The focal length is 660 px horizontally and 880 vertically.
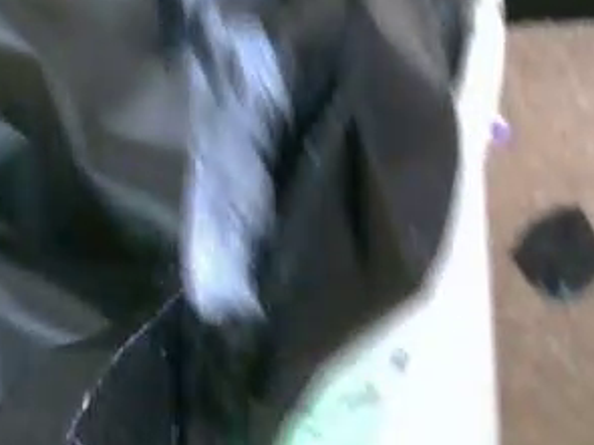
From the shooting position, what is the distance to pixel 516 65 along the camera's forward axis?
1.788 ft

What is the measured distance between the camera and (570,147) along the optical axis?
48.2cm

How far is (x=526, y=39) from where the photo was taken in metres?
0.555

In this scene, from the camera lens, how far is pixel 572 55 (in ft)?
1.725

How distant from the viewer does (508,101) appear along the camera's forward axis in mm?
530

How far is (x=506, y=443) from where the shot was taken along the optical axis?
0.390m

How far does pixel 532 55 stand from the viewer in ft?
1.779
